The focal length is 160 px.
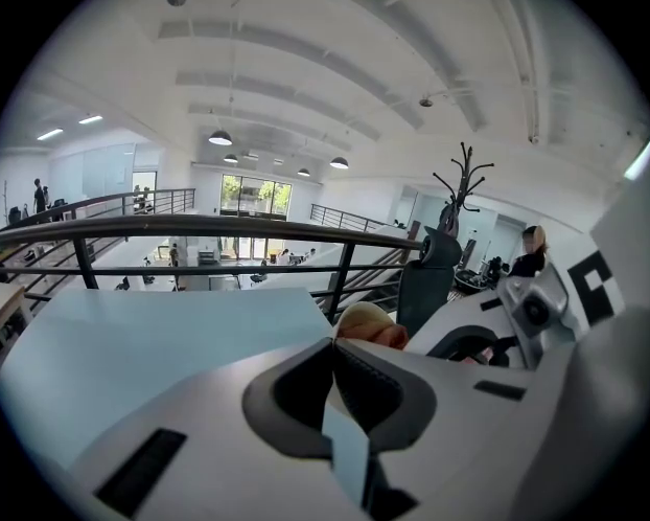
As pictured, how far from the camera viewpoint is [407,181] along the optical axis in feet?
11.982

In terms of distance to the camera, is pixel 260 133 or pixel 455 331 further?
pixel 260 133

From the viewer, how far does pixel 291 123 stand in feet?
13.087

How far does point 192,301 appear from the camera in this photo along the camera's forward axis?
0.459 m

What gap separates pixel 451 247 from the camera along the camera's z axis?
2.032ft

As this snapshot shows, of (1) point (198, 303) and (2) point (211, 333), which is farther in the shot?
(1) point (198, 303)

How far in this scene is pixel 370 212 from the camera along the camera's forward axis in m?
4.941

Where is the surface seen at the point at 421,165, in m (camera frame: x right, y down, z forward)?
(2.411, -2.387, 3.248)

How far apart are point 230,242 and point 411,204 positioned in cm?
794.6

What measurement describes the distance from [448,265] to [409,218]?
496.4cm

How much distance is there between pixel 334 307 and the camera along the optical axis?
3.471 feet

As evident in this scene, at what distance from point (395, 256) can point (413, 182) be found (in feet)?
6.644

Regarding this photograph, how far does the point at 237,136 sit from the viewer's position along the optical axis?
15.167ft

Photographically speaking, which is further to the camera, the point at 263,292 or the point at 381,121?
the point at 381,121

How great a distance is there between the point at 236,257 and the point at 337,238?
310.17 inches

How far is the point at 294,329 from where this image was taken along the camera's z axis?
481 millimetres

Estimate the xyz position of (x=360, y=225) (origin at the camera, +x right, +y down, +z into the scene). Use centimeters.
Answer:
(121.9, -122.6, 536.3)
